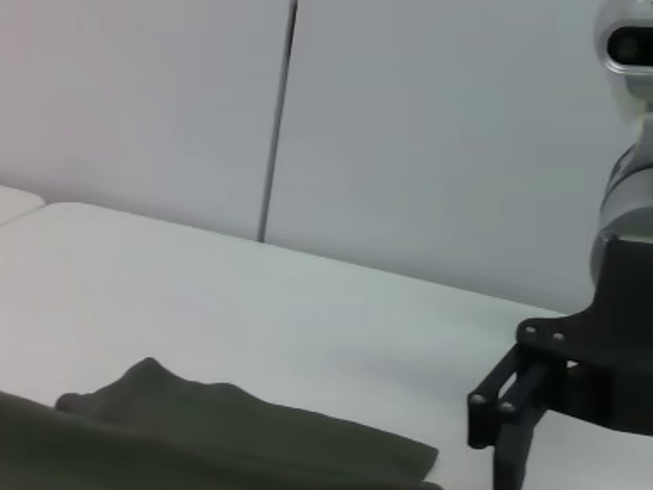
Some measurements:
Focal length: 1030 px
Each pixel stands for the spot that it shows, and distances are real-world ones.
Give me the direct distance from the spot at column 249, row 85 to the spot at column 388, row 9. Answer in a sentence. The straight-line distance between the spot at column 249, row 85 and the spot at column 388, row 9 is 13 cm.
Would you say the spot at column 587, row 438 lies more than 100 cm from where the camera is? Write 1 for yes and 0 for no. 0
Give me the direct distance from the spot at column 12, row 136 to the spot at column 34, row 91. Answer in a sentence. The segment joining the spot at column 12, row 136 and the spot at column 34, row 91 has a length of 5 cm.
